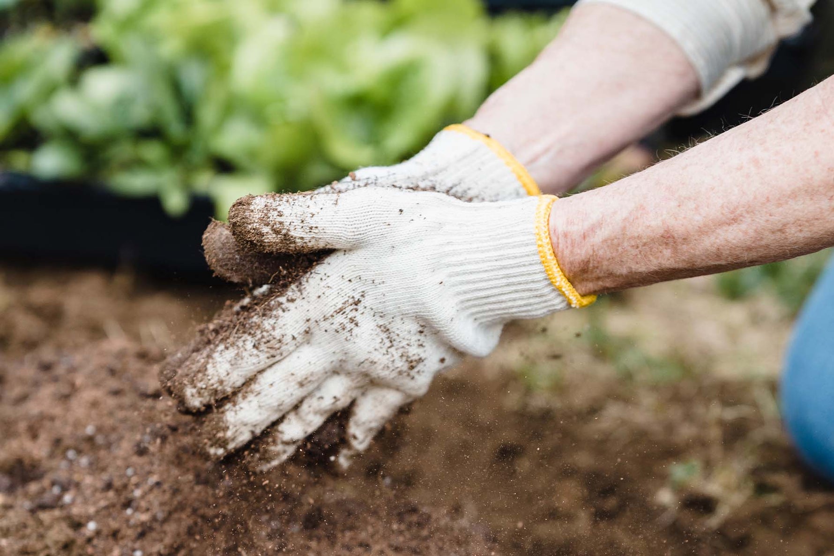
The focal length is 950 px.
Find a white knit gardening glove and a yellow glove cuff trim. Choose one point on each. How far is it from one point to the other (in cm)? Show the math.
White knit gardening glove: at (366, 311), depth: about 50.7 cm
Yellow glove cuff trim: at (552, 256), depth: about 48.5 cm
Gap across the image: about 10.0 cm
Depth gap = 50.7 - 48.5 = 2.2 cm
Total distance = sqrt(gap across the image^2 + depth gap^2) = sqrt(10.0^2 + 2.2^2) = 10.2 cm
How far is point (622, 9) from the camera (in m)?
0.575
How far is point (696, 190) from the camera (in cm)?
44.6
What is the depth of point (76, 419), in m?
0.606
